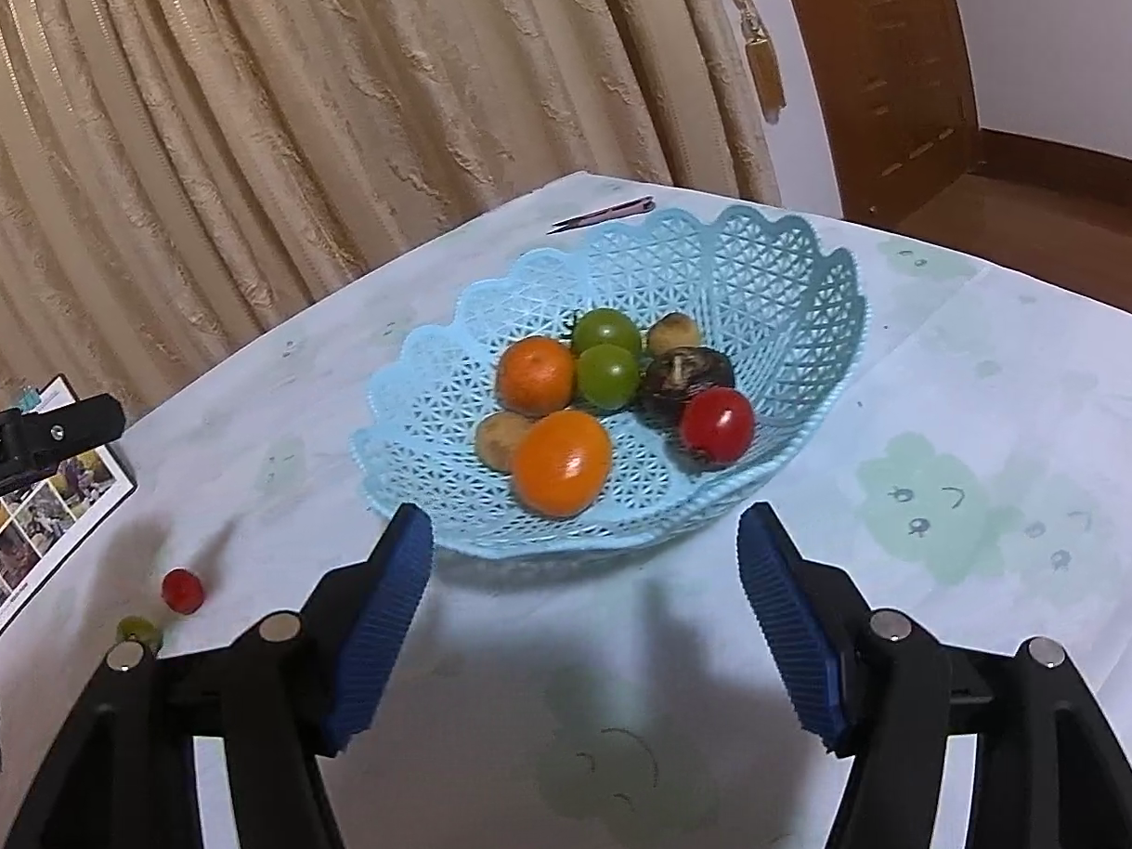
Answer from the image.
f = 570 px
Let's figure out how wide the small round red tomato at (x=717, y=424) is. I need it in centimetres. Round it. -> 3cm.
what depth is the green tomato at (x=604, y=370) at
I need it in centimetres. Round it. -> 25cm.
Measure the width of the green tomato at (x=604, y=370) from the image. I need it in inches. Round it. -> 1in.
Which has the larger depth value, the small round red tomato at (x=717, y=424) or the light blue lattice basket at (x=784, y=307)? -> The light blue lattice basket.
